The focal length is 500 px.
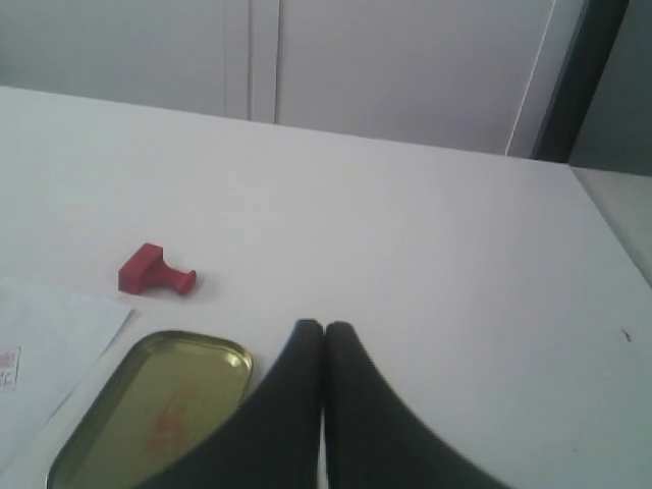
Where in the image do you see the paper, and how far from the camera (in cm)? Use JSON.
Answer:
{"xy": [47, 341], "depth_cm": 36.7}

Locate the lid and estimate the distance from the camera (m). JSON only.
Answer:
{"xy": [153, 406], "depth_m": 0.326}

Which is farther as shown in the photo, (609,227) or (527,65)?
(527,65)

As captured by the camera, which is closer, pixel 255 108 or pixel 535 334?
pixel 535 334

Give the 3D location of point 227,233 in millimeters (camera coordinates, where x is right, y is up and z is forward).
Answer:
(-96, -12, 495)

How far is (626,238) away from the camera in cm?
54.2

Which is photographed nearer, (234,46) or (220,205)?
(220,205)

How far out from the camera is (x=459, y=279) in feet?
1.501

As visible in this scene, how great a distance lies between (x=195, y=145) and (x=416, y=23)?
15.85 inches

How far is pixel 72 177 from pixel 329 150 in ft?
1.020

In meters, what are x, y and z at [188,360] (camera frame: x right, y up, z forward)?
(-0.097, -0.099, 0.360)

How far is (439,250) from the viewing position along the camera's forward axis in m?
0.496

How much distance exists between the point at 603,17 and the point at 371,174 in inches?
17.66

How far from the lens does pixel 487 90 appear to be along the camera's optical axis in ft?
2.748

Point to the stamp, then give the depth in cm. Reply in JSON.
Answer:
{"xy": [153, 271], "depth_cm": 42.1}

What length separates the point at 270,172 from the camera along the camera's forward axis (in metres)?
0.609

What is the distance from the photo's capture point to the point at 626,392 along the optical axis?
1.187 ft

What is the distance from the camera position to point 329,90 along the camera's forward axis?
0.874 meters

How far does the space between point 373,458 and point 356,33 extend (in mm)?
827

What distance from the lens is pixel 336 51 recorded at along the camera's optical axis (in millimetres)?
836
